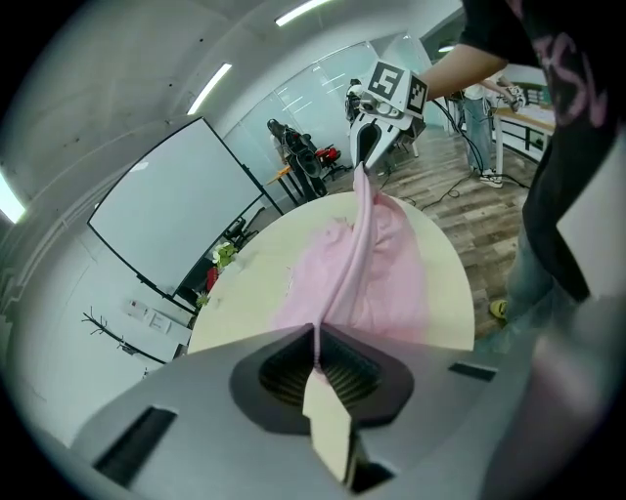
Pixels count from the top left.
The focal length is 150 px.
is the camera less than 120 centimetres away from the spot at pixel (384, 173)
No.
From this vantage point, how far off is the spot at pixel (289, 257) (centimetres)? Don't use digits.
Fifty centimetres.
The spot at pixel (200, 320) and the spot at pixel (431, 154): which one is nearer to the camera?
The spot at pixel (200, 320).
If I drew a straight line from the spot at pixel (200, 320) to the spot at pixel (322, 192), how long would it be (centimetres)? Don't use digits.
Two hundred sixty centimetres.
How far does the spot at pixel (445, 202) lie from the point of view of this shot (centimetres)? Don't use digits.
One hundred nine centimetres.
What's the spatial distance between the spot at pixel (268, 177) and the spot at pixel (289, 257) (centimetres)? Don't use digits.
Four hundred two centimetres.
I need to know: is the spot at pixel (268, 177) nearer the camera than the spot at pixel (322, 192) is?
No.
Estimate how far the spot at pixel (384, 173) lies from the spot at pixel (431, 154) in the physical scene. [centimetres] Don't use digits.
Eighty-four centimetres.
